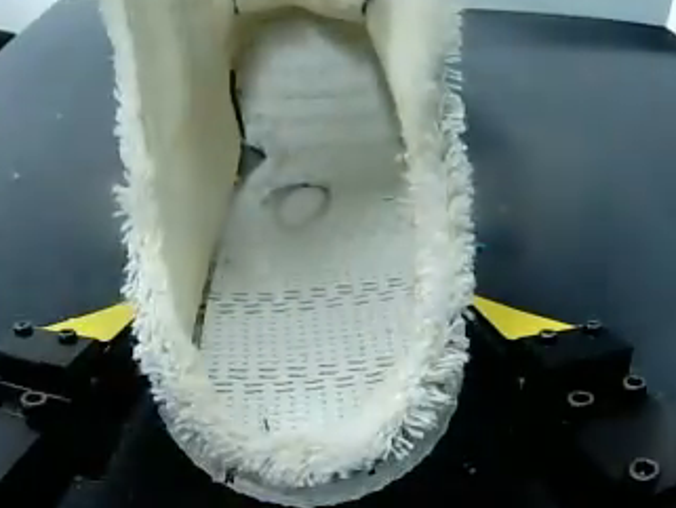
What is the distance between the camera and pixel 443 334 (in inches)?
3.07

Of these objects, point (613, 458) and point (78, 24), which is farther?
point (78, 24)

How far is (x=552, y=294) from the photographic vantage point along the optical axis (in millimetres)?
137

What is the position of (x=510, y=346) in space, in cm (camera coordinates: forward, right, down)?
(8.9, 3.6, 2.1)

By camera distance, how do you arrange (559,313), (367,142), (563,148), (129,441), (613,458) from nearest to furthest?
1. (613,458)
2. (129,441)
3. (559,313)
4. (367,142)
5. (563,148)

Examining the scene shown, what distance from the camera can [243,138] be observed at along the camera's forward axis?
6.30 inches

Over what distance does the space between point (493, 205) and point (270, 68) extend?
0.338ft

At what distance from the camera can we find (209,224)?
127mm

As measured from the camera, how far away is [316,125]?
0.515ft

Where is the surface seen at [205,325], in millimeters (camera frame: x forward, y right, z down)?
(113, -34, 20)

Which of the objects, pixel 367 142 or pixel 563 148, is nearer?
pixel 367 142

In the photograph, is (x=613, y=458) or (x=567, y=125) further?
(x=567, y=125)

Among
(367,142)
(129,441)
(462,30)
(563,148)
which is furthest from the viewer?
(462,30)

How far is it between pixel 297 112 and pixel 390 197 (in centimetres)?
5.0

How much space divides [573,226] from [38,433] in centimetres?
17.5

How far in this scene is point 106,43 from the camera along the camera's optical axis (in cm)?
26.9

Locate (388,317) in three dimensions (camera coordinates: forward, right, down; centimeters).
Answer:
(11.4, 1.3, 1.6)

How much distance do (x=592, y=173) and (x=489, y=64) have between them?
115mm

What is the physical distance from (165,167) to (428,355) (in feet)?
0.24

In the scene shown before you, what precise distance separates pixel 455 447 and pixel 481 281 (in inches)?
2.28

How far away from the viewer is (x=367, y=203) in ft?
0.47

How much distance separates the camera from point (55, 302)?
12.6 cm

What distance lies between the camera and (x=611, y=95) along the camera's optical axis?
230 mm
